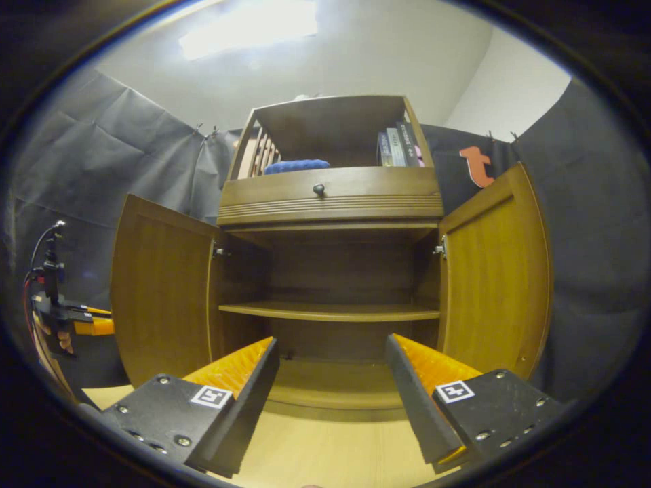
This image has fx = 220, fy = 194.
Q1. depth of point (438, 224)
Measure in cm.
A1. 44.6 cm

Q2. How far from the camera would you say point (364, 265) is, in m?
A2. 0.758 m

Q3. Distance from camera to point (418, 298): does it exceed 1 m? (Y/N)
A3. N

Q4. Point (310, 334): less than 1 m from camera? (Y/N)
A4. Y

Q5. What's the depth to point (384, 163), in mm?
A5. 634 mm

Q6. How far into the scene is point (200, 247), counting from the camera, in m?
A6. 0.435 m

